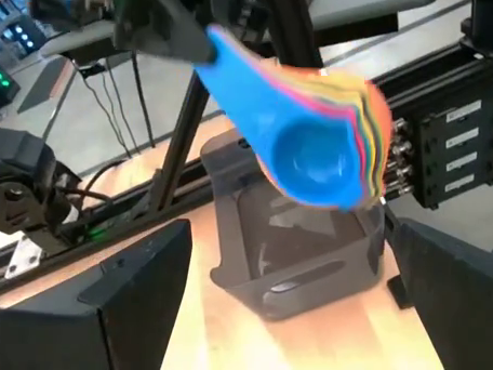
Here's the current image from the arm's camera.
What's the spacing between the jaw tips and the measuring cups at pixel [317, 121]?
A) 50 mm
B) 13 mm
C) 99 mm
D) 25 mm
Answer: C) 99 mm
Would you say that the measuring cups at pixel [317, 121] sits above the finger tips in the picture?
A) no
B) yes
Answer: B) yes
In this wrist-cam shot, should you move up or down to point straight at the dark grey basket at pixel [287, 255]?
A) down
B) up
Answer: A) down
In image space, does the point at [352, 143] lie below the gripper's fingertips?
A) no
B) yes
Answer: A) no
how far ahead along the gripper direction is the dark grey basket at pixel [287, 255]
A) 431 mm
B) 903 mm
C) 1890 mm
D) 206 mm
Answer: D) 206 mm
